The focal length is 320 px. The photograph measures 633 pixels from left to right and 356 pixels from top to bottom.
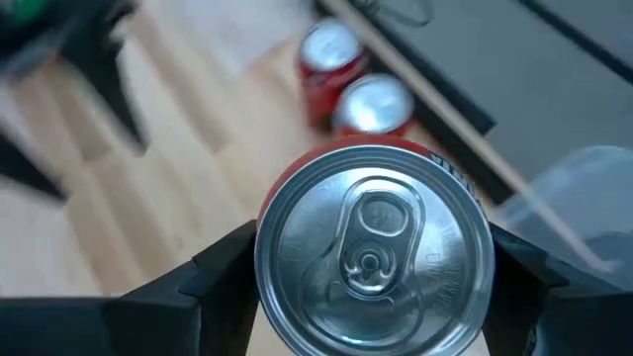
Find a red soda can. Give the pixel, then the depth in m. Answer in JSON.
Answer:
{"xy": [374, 246], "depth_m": 0.080}

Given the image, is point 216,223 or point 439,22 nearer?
point 216,223

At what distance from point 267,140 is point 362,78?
0.530 feet

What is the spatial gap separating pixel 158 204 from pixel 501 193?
0.39 m

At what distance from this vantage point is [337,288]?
0.08 meters

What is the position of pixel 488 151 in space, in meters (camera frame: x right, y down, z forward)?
(0.194, -0.035, 0.370)

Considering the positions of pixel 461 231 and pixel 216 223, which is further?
pixel 216 223

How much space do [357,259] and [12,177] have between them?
0.24 meters

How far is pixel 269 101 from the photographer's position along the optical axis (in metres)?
0.42

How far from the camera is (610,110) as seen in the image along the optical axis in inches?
51.30

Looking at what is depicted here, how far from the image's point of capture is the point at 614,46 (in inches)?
55.49

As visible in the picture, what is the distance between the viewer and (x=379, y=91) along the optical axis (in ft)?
0.89

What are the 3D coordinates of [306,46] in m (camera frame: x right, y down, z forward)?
(-0.014, -0.123, 0.292)

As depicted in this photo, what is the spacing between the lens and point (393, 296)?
0.262 feet

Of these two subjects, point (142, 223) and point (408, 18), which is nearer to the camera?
point (142, 223)

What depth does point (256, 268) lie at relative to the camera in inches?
3.18

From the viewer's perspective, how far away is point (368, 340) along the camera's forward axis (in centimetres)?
8.0
